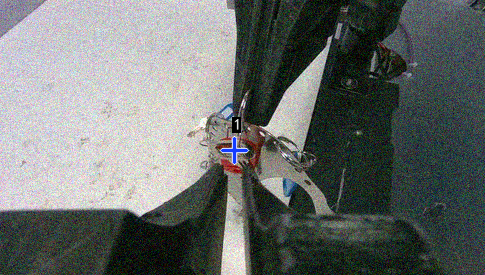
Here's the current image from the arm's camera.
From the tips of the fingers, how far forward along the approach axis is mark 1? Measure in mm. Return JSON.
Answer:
{"result_mm": 6}
